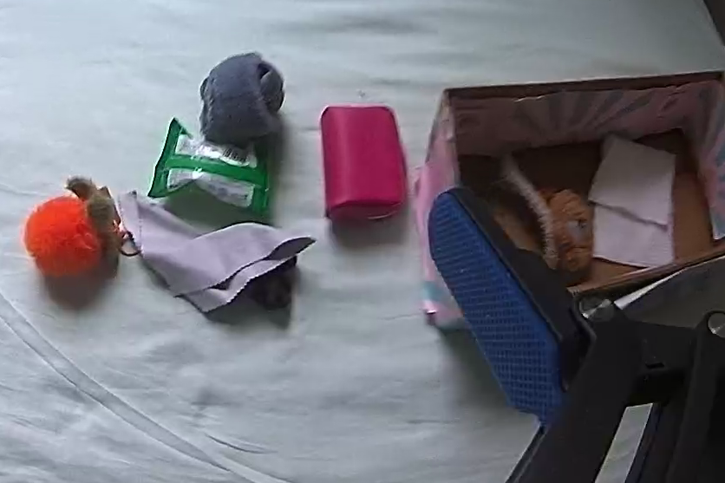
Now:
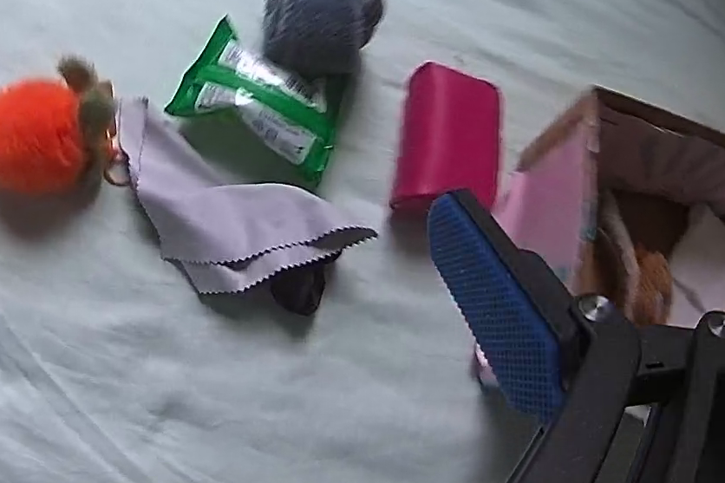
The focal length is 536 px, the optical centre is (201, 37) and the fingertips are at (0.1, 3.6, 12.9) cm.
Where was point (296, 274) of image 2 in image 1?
[263, 281]
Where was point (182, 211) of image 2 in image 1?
[176, 260]
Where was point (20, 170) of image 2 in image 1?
[59, 261]
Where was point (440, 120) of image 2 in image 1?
[344, 148]
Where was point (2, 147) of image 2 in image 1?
[43, 249]
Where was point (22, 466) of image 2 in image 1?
[113, 467]
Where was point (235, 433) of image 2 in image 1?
[254, 405]
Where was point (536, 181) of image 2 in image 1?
[432, 169]
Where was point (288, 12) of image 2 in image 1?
[211, 105]
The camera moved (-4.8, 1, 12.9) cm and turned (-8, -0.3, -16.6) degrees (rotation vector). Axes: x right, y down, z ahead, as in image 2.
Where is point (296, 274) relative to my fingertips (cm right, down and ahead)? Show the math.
In image 1: (263, 281)
Lens distortion: too large to triangulate
Estimated depth ≈ 26.6 cm
Right of the camera ≈ 5.1 cm
Down from the camera ≈ 12.8 cm
Offset = (right, down, depth) - fingertips = (5.1, 12.8, 26.6) - (0.1, 3.6, 12.9) = (5.0, 9.2, 13.7) cm
If I closed now, would that point be between the fingertips? no
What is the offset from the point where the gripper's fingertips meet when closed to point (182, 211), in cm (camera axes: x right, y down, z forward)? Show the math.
In image 1: (176, 260)
Lens distortion: too large to triangulate
Estimated depth ≈ 28.3 cm
Right of the camera ≈ -1.1 cm
Down from the camera ≈ 9.6 cm
Offset = (right, down, depth) - fingertips = (-1.1, 9.6, 28.3) - (0.1, 3.6, 12.9) = (-1.2, 6.0, 15.4) cm
If I closed now, would that point be between the fingertips? no
